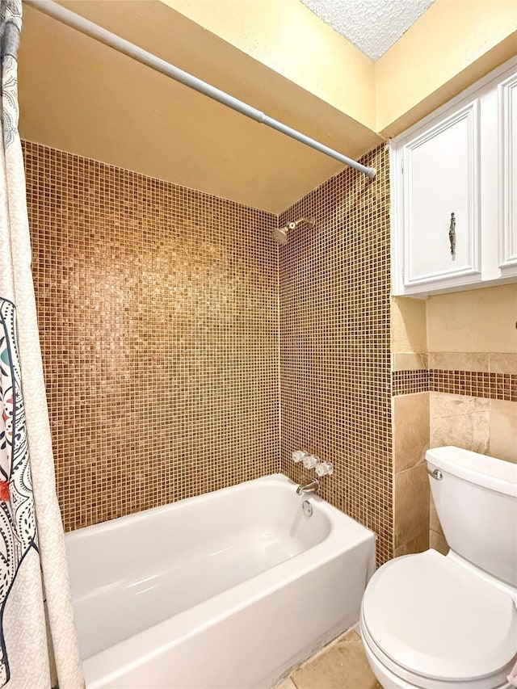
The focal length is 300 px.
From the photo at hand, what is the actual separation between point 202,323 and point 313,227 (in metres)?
0.90

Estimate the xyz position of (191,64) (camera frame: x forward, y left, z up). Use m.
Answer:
(1.04, 0.23, 0.96)

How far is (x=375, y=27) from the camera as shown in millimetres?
1212

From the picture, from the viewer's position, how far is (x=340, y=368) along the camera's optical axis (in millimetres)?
1661

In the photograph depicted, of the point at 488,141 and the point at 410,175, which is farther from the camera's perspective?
the point at 410,175

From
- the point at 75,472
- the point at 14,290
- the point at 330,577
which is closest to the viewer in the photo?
the point at 14,290

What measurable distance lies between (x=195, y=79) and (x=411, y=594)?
5.90 feet

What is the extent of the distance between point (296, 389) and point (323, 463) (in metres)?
0.48

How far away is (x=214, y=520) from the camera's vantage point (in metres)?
1.81

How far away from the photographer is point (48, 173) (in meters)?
1.46

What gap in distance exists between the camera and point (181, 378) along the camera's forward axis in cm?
178

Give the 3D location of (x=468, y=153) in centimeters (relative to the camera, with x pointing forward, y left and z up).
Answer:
(111, -78, 71)

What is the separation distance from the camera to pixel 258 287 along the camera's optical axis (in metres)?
2.06

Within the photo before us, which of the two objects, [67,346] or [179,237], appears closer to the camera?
[67,346]

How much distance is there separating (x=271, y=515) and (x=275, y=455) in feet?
1.20

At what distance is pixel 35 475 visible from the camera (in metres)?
0.76

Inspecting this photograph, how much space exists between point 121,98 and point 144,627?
7.29 feet

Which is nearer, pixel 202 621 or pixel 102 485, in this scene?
pixel 202 621

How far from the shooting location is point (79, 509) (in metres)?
1.53

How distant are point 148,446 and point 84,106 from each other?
1598 millimetres

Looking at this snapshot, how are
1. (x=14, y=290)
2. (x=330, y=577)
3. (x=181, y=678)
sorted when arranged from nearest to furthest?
1. (x=14, y=290)
2. (x=181, y=678)
3. (x=330, y=577)

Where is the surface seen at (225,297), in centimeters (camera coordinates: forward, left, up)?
(192, 21, 30)

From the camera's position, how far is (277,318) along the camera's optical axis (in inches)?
84.2
